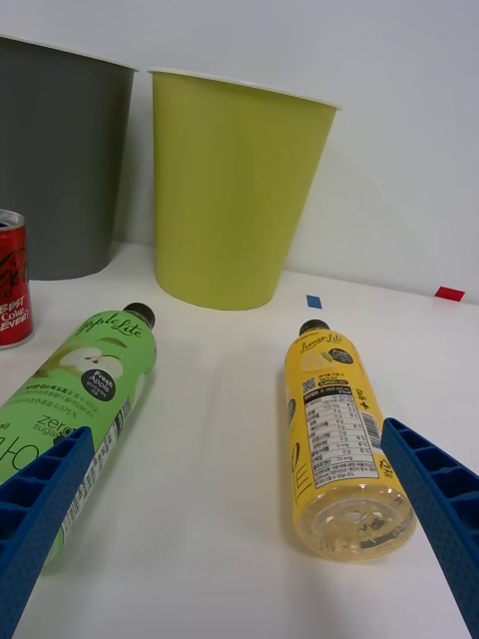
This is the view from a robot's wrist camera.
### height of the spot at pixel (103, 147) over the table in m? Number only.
0.149

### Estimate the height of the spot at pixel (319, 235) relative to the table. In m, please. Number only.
0.063

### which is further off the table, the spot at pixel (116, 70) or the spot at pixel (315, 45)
spot at pixel (315, 45)

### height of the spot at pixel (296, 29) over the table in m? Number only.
0.302

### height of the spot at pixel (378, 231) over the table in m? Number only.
0.085

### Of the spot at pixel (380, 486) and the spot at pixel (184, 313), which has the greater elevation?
spot at pixel (380, 486)

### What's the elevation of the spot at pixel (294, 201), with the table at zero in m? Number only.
0.132

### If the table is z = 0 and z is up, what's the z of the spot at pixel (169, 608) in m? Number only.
0.000

